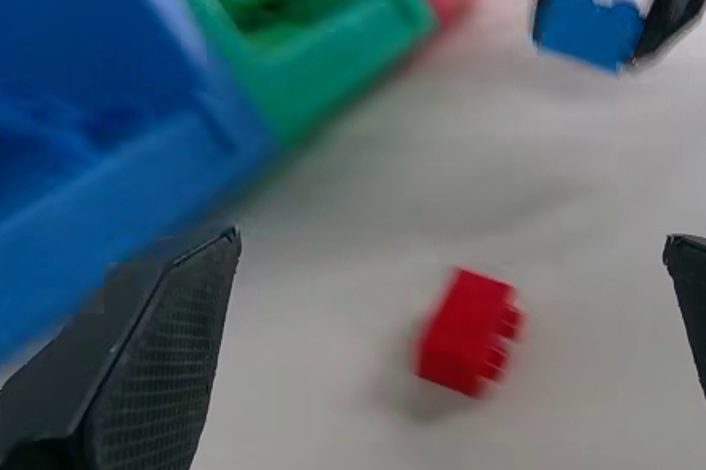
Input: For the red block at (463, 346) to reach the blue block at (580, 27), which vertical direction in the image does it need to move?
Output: Up.
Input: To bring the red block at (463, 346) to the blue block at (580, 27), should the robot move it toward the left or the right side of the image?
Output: Right.
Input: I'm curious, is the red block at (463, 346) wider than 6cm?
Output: No.
